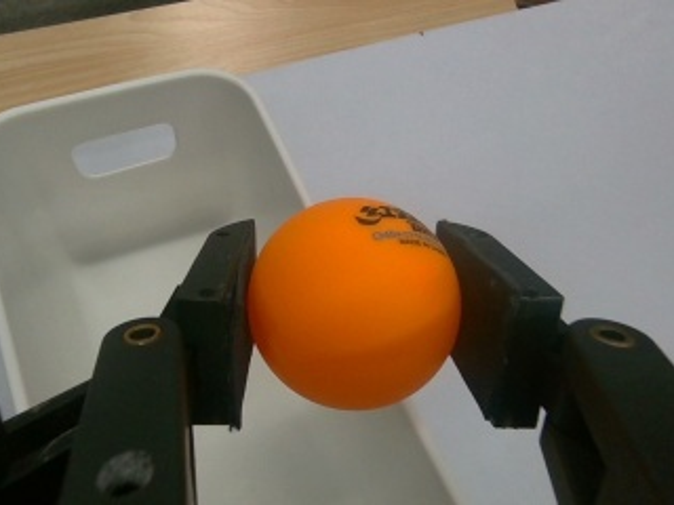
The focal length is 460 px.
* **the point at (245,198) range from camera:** 8.9 inches.
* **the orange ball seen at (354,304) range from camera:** 3.2 inches.
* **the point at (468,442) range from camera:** 8.9 inches.
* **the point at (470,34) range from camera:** 14.2 inches.
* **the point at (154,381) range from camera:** 2.4 inches.
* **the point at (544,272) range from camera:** 10.9 inches.
